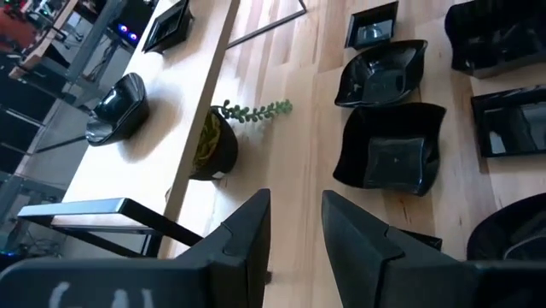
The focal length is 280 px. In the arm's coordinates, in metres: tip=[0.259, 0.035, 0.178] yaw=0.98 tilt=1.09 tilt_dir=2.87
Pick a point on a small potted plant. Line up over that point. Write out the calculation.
Small potted plant: pixel (213, 141)
Where the gripper would land: (396, 288)
Error right in the image: about -0.167 m
Error up in the image: about 0.181 m
Image right, in the arm's axes = (cos(yaw), sin(yaw)) = (cos(0.98), sin(0.98)) = (0.557, 0.830)
Image up, in the arm's axes = (-sin(yaw), cos(yaw)) = (-0.830, 0.557)
Move = error right * image right + error up * image up = -0.167 * (0.557, 0.830) + 0.181 * (-0.830, 0.557) = (-0.243, -0.038) m
Target = tip + move = (0.259, 0.035) + (-0.243, -0.038) = (0.016, -0.003) m
Length of the move = sqrt((-0.243)^2 + (-0.038)^2) = 0.246 m
Already lined up (within 0.02 m)? 0.246 >= 0.02, so no
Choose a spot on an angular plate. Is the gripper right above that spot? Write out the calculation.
Angular plate: pixel (391, 154)
Where the gripper would land: (396, 288)
Error right in the image: about 0.028 m
Error up in the image: about 0.125 m
Image right, in the arm's axes = (cos(yaw), sin(yaw)) = (cos(0.98), sin(0.98)) = (0.557, 0.830)
Image up, in the arm's axes = (-sin(yaw), cos(yaw)) = (-0.830, 0.557)
Move = error right * image right + error up * image up = 0.028 * (0.557, 0.830) + 0.125 * (-0.830, 0.557) = (-0.088, 0.093) m
Target = tip + move = (0.259, 0.035) + (-0.088, 0.093) = (0.171, 0.128) m
Length of the move = sqrt((-0.088)^2 + 0.093^2) = 0.128 m
Lined up (within 0.02 m)? 0.128 >= 0.02, so no
